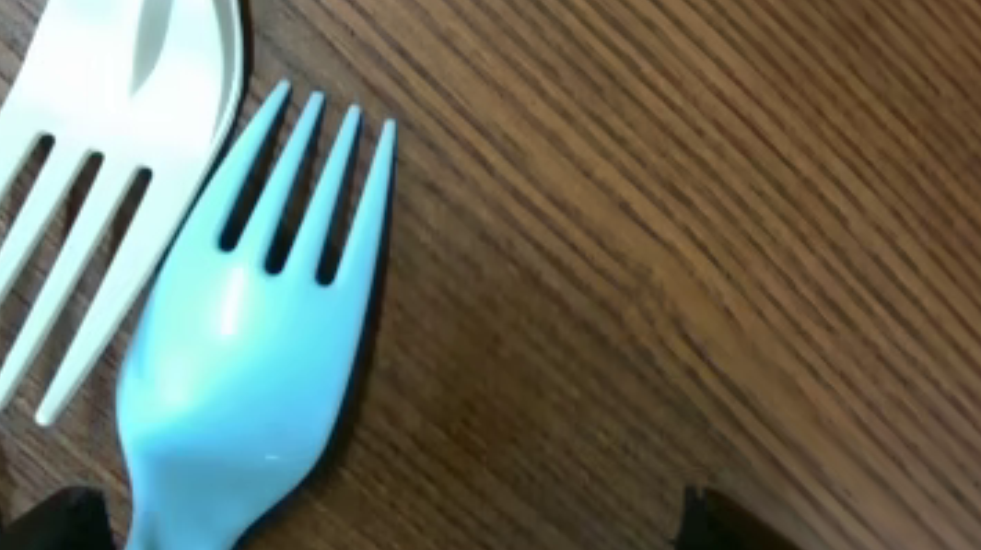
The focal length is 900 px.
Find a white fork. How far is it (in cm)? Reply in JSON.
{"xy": [131, 78], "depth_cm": 11.2}
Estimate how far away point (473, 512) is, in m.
0.115
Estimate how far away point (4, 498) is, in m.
0.111
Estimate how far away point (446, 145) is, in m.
0.117
